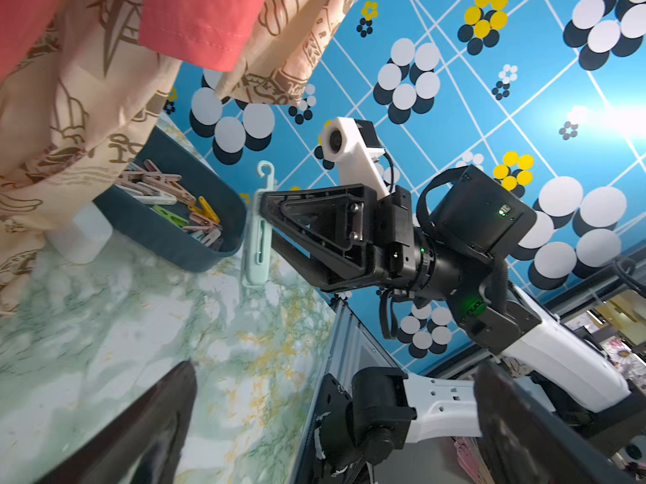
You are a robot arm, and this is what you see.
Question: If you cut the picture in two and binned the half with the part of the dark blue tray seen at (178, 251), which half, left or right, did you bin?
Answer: Left.

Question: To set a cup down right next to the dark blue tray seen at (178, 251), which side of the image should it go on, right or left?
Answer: Left.

